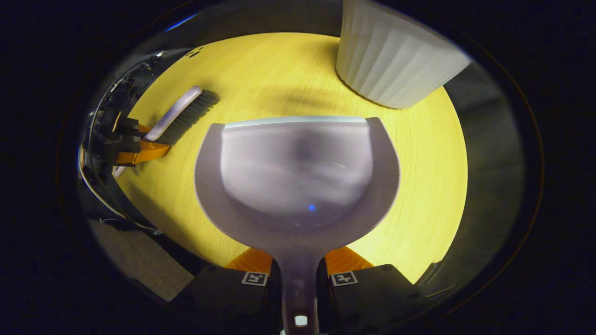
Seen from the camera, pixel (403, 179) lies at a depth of 0.19 m.
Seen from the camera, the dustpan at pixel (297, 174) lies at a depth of 0.17 m.
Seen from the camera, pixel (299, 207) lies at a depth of 0.16 m.
